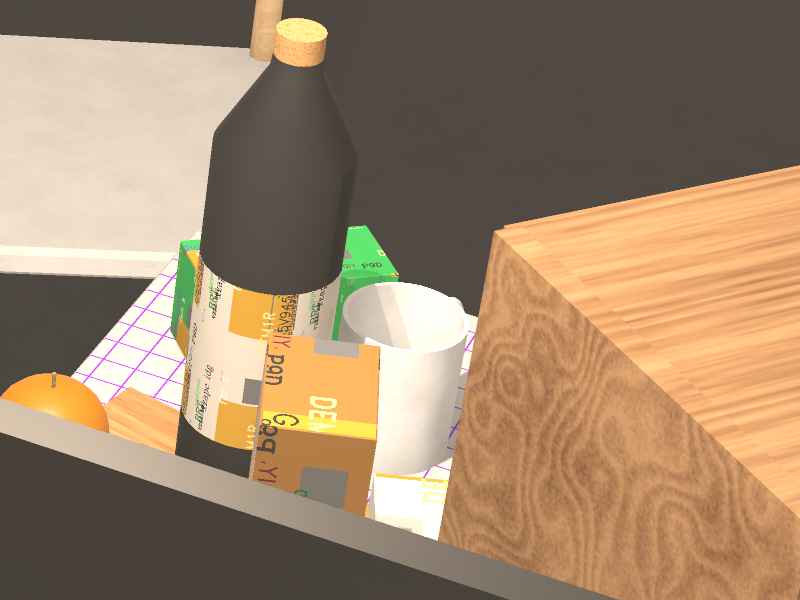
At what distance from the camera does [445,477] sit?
75.21 inches

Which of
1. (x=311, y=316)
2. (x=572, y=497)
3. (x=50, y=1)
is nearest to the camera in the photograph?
(x=572, y=497)

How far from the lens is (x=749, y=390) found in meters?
1.513

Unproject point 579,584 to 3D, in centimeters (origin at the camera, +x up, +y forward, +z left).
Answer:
(-15.4, 160.2, -9.7)

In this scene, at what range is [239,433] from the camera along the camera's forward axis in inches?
72.00

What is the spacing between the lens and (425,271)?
3.664 meters

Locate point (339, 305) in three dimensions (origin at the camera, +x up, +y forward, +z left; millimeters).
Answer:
(-4, 1969, 40)

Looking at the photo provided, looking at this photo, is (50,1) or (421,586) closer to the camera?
(421,586)

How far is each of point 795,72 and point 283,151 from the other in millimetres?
2616

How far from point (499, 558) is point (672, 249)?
202 mm

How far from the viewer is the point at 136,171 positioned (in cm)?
286.8

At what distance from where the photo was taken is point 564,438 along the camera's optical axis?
5.209 feet

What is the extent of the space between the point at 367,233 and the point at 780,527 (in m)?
0.627

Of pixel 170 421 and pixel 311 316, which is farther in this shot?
pixel 170 421

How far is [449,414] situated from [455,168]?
1998 mm

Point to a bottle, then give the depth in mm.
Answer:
(265,242), 1754 mm

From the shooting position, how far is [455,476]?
5.553 feet

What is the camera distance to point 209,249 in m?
1.783
